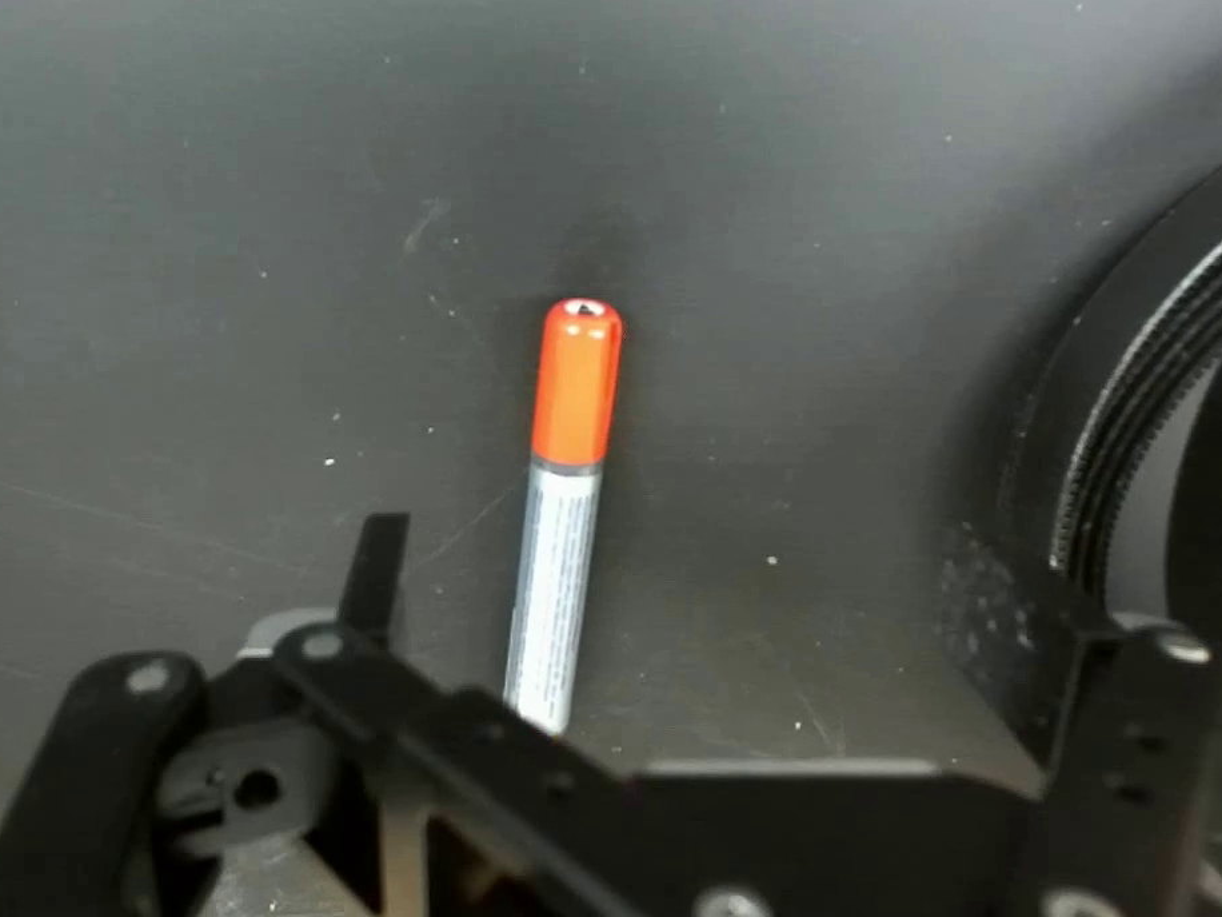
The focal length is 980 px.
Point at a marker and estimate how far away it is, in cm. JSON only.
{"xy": [584, 327], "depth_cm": 22.0}
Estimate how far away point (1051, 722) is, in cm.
12.9
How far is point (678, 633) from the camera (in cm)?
27.6
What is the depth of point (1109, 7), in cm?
20.2
